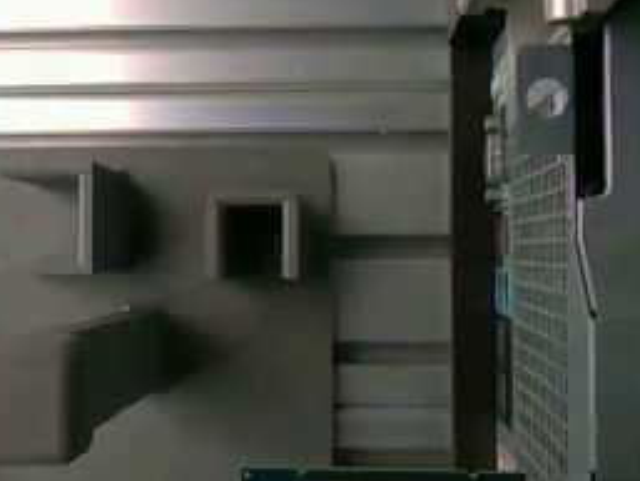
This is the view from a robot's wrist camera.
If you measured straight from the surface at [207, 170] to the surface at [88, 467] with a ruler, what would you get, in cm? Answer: approx 12.0 centimetres
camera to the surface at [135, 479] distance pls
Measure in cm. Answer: Maybe 37.1 centimetres.
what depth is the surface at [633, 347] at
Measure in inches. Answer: Maybe 7.9 inches.
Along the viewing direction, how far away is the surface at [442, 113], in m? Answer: It's 0.373 metres away.
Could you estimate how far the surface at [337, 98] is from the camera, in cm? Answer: 37.5 centimetres from the camera.
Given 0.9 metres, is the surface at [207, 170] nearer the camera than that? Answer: Yes
